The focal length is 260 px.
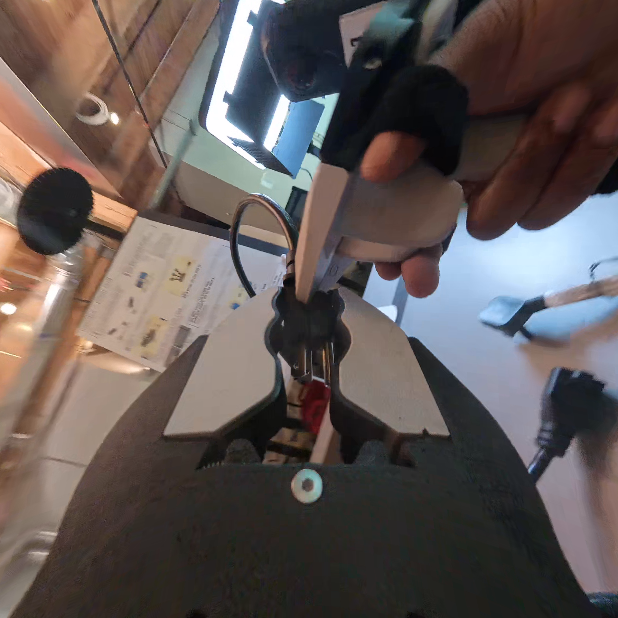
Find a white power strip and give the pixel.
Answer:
(294, 435)

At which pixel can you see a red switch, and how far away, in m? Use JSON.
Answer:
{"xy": [316, 406], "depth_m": 1.793}

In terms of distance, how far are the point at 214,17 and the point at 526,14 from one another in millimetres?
6543

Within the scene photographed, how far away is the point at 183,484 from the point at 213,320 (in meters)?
0.469

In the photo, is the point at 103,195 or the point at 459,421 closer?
the point at 459,421

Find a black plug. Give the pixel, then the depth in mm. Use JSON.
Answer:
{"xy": [309, 329], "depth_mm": 123}

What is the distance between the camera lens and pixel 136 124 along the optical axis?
3764 mm

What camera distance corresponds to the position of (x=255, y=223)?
4.537 m

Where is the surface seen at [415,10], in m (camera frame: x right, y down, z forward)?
(0.041, -0.114, 0.099)

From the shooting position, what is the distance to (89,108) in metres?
2.779

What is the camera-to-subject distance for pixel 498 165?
0.110 metres

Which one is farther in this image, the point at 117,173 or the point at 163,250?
the point at 117,173

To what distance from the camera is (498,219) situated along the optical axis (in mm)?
116

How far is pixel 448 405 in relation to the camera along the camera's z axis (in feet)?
0.229

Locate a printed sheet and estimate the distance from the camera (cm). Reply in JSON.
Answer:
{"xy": [160, 287], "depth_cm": 52.6}

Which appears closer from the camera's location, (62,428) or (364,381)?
(364,381)

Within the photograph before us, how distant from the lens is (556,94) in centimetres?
9.6

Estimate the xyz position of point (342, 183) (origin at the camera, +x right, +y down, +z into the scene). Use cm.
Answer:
(1.3, -4.8, 9.9)

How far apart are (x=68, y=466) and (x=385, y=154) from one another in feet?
18.283

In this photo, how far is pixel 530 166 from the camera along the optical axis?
0.103 m

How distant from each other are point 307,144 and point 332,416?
72.1cm
